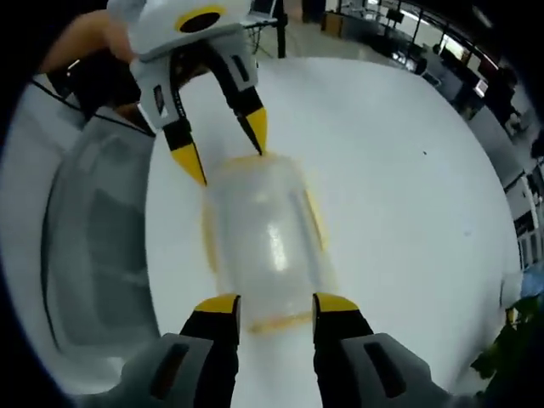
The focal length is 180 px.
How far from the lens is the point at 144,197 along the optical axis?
11.13 inches

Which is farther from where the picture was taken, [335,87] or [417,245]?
[335,87]

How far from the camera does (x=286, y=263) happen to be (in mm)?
223

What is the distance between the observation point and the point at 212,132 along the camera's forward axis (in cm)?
31.7

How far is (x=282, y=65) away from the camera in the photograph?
17.21 inches

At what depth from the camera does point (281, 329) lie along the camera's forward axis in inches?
7.49

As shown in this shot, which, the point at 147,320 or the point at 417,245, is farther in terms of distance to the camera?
the point at 417,245

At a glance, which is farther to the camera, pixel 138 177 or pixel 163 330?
pixel 138 177

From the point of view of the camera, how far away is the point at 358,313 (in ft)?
0.24

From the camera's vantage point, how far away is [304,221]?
0.24 meters

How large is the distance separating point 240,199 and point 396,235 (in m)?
0.25

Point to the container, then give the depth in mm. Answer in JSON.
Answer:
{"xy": [263, 242], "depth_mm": 235}

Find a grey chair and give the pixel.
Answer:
[99, 246]

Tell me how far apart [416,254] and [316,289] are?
0.576 ft

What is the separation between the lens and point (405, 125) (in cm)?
33.0

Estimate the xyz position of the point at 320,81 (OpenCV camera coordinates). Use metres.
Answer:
(0.124, -0.350, 0.392)

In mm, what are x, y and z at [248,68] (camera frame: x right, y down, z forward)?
(-22, -116, 114)

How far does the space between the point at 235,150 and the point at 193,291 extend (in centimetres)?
23.3

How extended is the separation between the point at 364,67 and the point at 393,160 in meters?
0.50
